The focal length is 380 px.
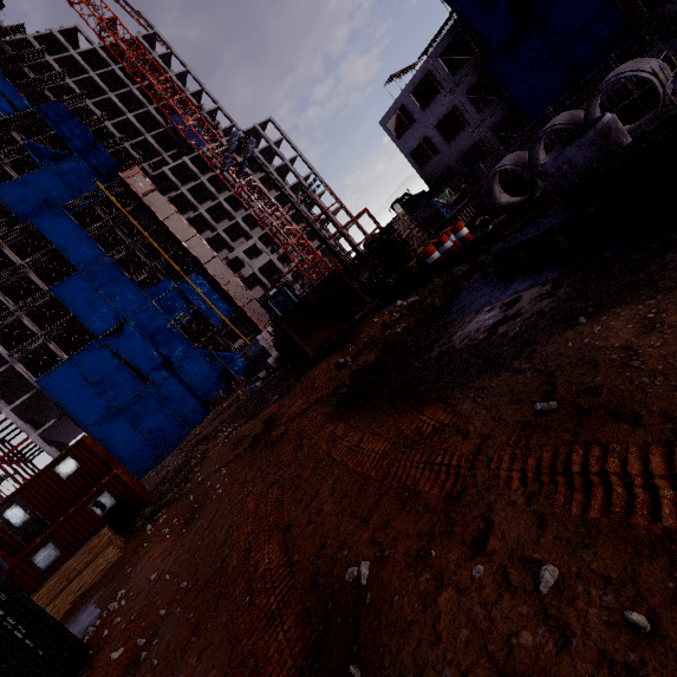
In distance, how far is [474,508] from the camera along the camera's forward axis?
12.0 feet

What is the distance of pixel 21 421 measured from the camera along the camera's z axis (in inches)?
1642

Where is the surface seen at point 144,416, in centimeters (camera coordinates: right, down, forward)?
(-2399, 971, 4572)

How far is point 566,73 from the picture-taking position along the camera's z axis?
29953 mm

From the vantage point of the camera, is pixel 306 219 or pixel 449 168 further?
pixel 449 168

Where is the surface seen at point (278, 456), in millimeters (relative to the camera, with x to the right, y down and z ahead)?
(-1616, 3170, 9923)

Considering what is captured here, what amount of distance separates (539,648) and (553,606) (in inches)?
11.0

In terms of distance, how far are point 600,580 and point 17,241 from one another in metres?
61.9

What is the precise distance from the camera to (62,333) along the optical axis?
151ft

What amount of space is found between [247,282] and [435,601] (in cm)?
6406

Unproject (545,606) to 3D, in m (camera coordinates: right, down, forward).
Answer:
(1.34, 1.74, 2.41)

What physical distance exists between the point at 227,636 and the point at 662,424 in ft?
18.8

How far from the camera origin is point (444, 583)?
9.93 ft

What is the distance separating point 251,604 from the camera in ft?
17.0

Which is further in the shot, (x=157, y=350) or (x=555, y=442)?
(x=157, y=350)

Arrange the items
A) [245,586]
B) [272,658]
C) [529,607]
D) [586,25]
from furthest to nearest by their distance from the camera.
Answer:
1. [586,25]
2. [245,586]
3. [272,658]
4. [529,607]

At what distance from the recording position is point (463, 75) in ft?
112

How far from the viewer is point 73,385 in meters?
43.1

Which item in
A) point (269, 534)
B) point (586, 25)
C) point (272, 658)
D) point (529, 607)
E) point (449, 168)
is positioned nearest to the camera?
point (529, 607)

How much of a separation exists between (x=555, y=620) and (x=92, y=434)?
5109cm

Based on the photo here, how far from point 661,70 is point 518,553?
12.7 metres

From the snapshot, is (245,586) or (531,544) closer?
(531,544)

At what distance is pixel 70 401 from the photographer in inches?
1675
